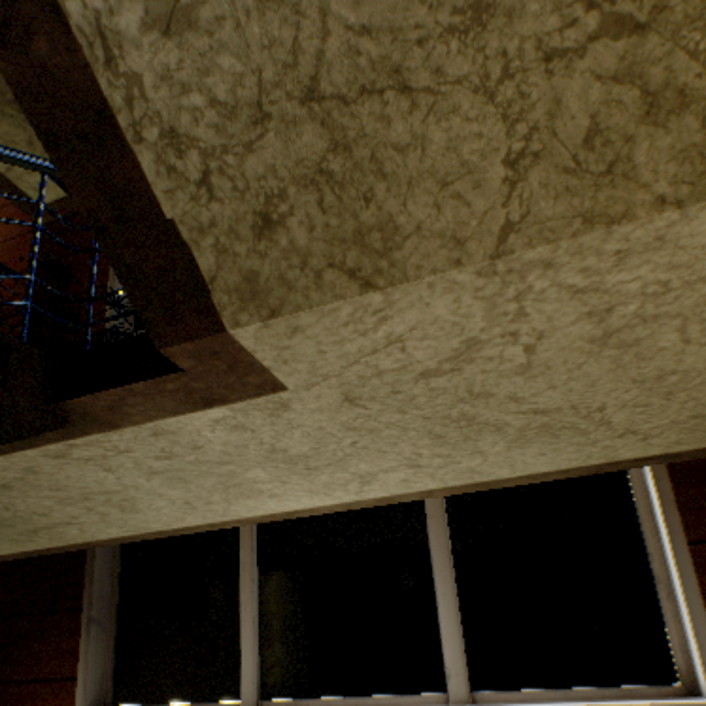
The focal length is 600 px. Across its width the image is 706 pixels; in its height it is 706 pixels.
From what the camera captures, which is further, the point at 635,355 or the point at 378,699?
the point at 378,699

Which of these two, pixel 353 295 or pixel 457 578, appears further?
pixel 457 578

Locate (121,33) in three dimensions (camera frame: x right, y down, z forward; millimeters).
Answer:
(-541, -724, 1481)

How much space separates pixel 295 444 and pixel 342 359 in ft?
2.71

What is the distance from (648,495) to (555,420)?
1.25 metres

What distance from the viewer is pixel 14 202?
606cm

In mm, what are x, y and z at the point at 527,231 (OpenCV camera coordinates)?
(431, -291, 1616)

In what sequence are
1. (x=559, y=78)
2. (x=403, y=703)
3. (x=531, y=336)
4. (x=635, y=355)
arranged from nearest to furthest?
1. (x=559, y=78)
2. (x=531, y=336)
3. (x=635, y=355)
4. (x=403, y=703)

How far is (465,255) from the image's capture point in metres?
1.66

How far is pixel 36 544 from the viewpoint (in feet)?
13.8

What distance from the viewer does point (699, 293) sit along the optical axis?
6.24 feet

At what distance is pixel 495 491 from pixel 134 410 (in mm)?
2465

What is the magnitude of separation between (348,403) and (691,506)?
2.19 m

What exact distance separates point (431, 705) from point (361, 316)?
8.98 ft

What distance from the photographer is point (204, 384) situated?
2.14 m

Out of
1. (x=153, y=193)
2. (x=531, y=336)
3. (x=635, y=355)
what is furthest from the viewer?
(x=635, y=355)

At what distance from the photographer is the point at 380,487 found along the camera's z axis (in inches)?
138

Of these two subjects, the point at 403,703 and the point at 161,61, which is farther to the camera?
the point at 403,703

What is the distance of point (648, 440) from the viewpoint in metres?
3.09

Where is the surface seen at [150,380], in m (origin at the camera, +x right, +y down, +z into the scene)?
(-0.72, 0.10, 2.08)

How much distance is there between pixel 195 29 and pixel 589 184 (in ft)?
3.21

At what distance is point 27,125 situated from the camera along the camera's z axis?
5331mm

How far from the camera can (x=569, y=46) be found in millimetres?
1422
